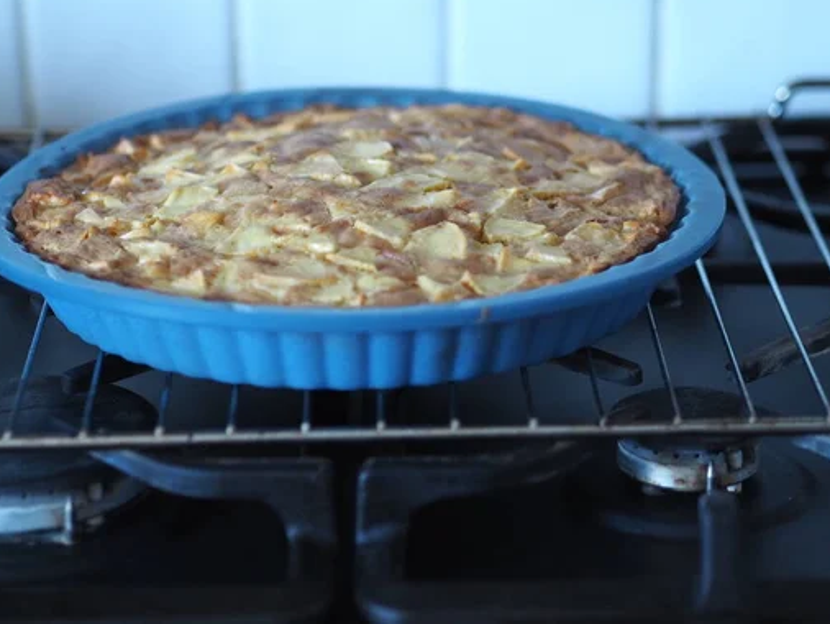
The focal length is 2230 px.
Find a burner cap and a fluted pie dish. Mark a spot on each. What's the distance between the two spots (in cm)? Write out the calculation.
Burner cap: at (684, 450), depth ≈ 79.3 cm
Fluted pie dish: at (346, 234), depth ≈ 83.4 cm
Gap in the image plane ≈ 14.3 cm
Depth gap = 83.4 - 79.3 = 4.1 cm
Total distance = √(gap in the image plane² + depth gap²) = √(14.3² + 4.1²) = 14.9 cm
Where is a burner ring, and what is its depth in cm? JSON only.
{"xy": [688, 465], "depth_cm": 79.1}
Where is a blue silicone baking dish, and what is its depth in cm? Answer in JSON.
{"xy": [346, 332], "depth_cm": 75.4}
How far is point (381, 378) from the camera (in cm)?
78.2
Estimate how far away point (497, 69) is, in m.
1.099
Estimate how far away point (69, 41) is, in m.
1.090
